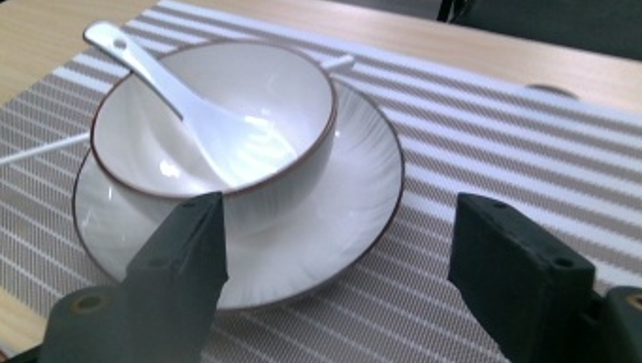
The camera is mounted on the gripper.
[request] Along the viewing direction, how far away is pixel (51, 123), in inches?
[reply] 11.9 in
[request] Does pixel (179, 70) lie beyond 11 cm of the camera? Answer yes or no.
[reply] Yes
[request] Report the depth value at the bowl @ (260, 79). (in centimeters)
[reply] 23.2 cm
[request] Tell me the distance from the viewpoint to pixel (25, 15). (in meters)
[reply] 0.416 m
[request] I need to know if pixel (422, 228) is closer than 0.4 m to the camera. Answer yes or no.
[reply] Yes
